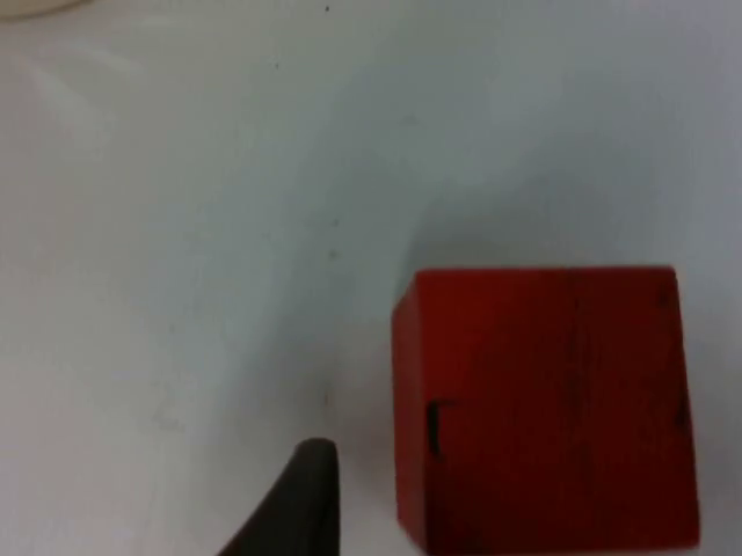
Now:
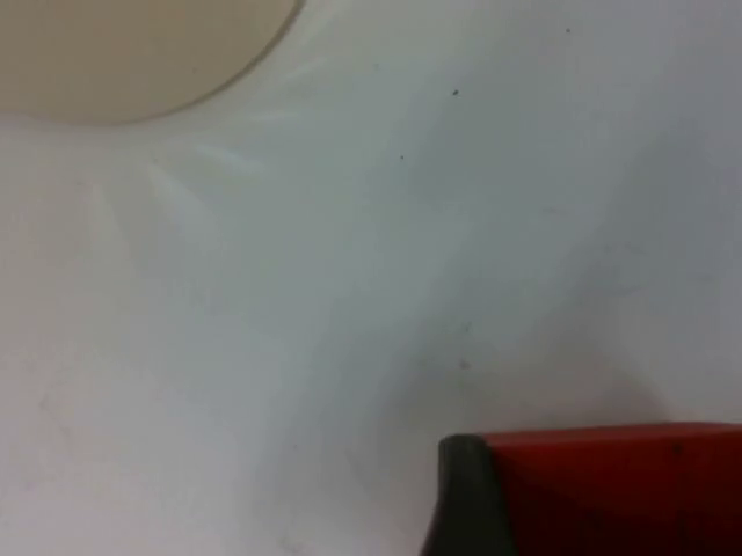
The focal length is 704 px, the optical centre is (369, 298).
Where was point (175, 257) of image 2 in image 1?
[48, 148]
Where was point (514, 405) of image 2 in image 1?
[372, 286]
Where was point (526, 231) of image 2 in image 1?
[386, 133]
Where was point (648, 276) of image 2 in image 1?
[490, 175]
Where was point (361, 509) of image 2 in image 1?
[231, 379]
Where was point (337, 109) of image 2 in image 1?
[211, 16]
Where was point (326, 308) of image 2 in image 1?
[199, 199]
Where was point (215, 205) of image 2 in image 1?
[89, 100]
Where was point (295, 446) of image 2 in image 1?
[168, 324]
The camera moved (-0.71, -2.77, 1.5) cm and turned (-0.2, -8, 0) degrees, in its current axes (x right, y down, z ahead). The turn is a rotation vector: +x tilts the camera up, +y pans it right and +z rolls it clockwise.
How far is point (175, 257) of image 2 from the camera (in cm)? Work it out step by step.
Same point in image 1: (48, 148)
Lens distortion: small
With the camera's turn undone = (48, 148) rotated by (0.2, 8, 0) degrees = (160, 153)
Shift in y = 153 − 257 = -104 px
Pixels from centre = 153 − 298 = -145 px
Depth = (focal length × move down − pixels from centre × move ahead) ÷ shift = (704 × (-2.77) − (-145) × 1.5) ÷ (-104) = (-1950.08 − (-217.5)) ÷ (-104) = -1732.58 ÷ (-104) = 16.7 cm
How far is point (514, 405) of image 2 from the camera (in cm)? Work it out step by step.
Same point in image 1: (372, 286)
Lens distortion: small
With the camera's turn undone = (372, 286) rotated by (0.2, 8, 0) degrees = (471, 283)
Shift in y = 283 − 405 = -122 px
Pixels from centre = 283 − 298 = -15 px
Depth = (focal length × move down − pixels from centre × move ahead) ÷ shift = (704 × (-2.77) − (-15) × 1.5) ÷ (-122) = (-1950.08 − (-22.5)) ÷ (-122) = -1927.58 ÷ (-122) = 15.8 cm
